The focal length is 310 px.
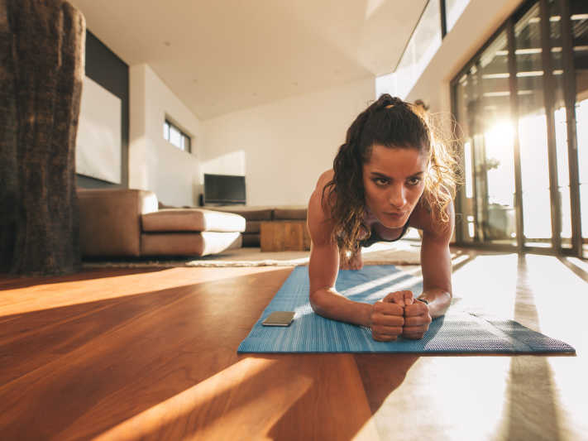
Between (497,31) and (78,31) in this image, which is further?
(497,31)

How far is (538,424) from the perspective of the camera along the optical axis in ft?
1.41

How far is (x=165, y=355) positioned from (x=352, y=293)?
818 millimetres

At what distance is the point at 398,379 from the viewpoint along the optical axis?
1.83 ft

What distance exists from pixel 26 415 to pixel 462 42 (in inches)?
203

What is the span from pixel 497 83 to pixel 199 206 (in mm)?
6069

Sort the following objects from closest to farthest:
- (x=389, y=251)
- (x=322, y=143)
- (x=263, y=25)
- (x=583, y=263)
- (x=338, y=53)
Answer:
(x=583, y=263), (x=389, y=251), (x=263, y=25), (x=338, y=53), (x=322, y=143)

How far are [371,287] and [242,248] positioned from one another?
10.4ft

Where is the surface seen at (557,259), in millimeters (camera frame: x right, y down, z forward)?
(2117, 312, 2589)

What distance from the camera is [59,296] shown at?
1349 millimetres

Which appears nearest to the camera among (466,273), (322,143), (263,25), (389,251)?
(466,273)

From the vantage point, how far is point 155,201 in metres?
2.77

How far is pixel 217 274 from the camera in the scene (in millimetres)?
1990

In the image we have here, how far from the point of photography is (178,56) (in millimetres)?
5157

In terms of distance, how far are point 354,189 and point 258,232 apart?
3704 mm

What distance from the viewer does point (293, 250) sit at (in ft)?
12.1

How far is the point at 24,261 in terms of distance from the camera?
1.93 m

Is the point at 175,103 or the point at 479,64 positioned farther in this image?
the point at 175,103

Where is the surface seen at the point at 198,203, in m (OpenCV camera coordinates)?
(-2.32, -0.40, 7.55)

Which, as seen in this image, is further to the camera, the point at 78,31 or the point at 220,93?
the point at 220,93

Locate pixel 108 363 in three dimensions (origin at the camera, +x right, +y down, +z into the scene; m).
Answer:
(-0.39, 0.30, 0.64)

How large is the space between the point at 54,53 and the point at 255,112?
19.5 feet

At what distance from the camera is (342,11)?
4.81 metres
